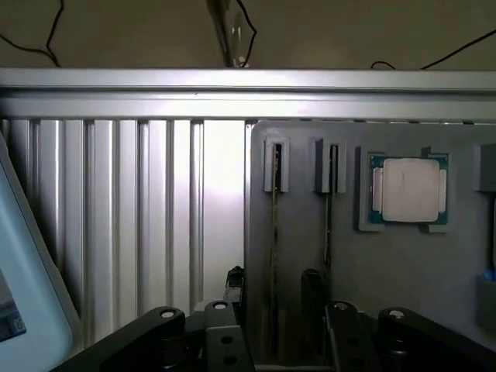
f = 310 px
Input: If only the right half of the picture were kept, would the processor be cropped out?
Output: no
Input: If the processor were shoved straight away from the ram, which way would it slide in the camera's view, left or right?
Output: right
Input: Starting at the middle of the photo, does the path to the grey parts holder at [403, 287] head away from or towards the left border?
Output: away from
